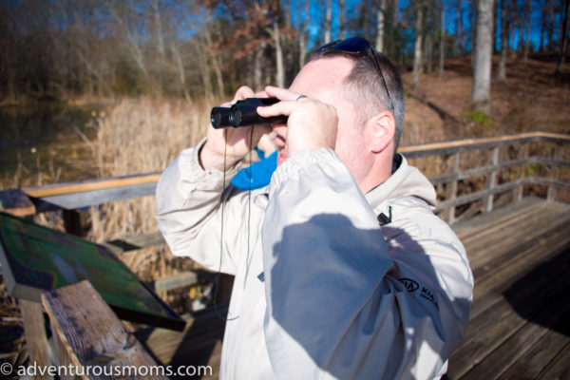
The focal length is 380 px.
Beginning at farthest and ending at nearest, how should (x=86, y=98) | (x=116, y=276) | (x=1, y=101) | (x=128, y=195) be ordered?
(x=86, y=98), (x=1, y=101), (x=128, y=195), (x=116, y=276)

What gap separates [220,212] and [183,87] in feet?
53.5

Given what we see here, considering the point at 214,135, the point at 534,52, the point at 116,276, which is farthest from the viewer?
the point at 534,52

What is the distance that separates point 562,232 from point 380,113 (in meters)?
3.43

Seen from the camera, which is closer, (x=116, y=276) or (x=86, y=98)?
(x=116, y=276)

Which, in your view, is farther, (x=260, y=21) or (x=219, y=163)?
(x=260, y=21)

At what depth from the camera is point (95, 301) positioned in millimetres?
1042

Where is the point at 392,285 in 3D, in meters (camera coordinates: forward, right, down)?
(0.72, 0.20, 0.18)

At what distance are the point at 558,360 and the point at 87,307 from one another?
2078mm

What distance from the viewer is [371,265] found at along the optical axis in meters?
0.66

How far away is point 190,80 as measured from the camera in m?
19.0

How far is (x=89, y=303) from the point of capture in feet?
3.39

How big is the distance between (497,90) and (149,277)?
17.4m

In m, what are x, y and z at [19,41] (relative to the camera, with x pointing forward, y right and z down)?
(11.49, -8.05, -4.50)

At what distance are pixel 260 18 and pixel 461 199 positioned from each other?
10942 millimetres

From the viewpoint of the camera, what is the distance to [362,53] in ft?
3.65

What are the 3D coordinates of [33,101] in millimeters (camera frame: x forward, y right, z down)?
(13945, -9239, -3266)

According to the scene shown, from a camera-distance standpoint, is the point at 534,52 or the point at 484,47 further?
the point at 534,52

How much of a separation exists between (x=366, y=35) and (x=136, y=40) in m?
12.0

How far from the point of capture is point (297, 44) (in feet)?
59.9

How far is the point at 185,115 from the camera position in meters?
7.50

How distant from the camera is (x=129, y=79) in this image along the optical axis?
18.6 metres

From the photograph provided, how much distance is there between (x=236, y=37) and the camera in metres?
13.3
